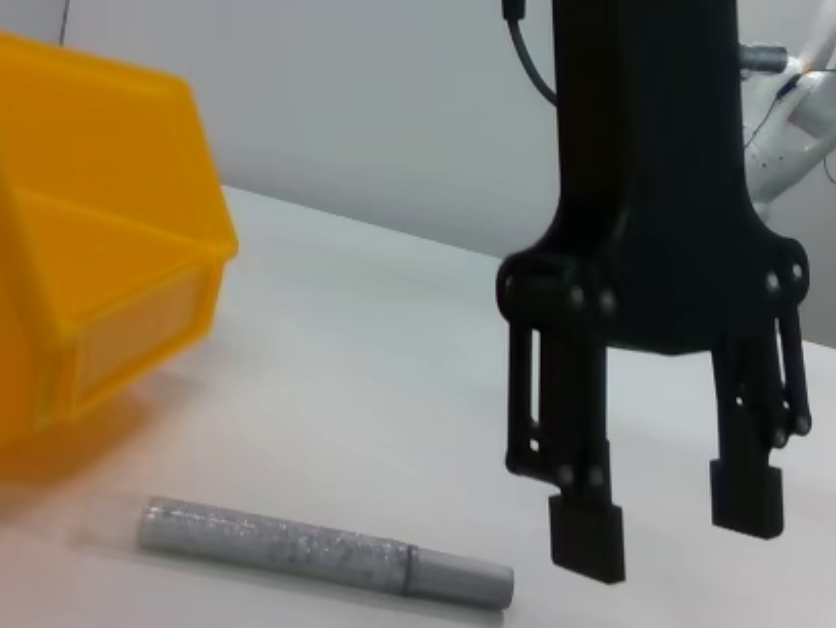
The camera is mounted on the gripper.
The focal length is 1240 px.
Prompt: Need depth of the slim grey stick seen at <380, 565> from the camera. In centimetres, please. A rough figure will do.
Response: around 37 cm

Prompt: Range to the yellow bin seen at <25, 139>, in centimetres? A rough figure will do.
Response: around 50 cm

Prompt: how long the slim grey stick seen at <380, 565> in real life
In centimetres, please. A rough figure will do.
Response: around 11 cm

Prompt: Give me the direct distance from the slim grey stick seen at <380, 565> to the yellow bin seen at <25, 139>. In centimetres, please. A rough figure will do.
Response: around 23 cm

